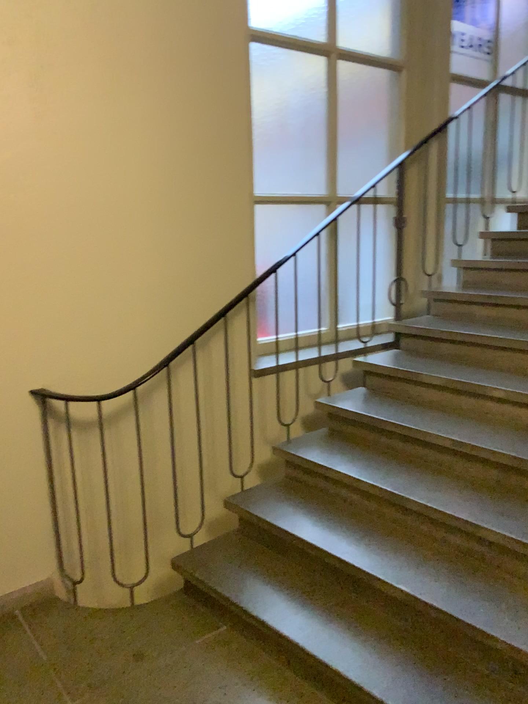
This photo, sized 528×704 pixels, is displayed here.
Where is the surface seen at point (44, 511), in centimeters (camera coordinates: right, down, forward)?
(-93, 71, 246)

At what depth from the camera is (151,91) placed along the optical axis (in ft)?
8.27

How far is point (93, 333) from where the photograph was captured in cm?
251

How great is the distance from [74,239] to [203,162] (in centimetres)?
73

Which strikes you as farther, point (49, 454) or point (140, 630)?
point (49, 454)

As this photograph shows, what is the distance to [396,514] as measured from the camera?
2.36 metres

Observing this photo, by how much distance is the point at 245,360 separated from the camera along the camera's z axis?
306cm

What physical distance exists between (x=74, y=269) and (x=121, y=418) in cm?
70

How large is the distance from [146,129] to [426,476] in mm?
1918

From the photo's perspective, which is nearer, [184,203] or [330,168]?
[184,203]

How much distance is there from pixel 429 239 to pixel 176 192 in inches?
81.4

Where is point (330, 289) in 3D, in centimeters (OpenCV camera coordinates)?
(38, -31, 328)

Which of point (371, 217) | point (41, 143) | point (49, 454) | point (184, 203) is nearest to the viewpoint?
point (41, 143)

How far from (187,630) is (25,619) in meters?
0.66

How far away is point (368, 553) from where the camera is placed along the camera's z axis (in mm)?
2184

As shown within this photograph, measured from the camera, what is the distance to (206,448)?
2943mm

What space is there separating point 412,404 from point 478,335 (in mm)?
596

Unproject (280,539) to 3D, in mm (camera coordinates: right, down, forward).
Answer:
(74, 815, 2438)

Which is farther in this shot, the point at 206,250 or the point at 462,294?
the point at 462,294

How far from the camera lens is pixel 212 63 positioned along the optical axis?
2678 mm

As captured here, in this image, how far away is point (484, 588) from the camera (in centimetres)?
194

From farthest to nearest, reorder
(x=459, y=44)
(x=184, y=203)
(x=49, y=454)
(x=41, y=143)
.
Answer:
(x=459, y=44) > (x=184, y=203) > (x=49, y=454) > (x=41, y=143)

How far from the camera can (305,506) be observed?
258 centimetres
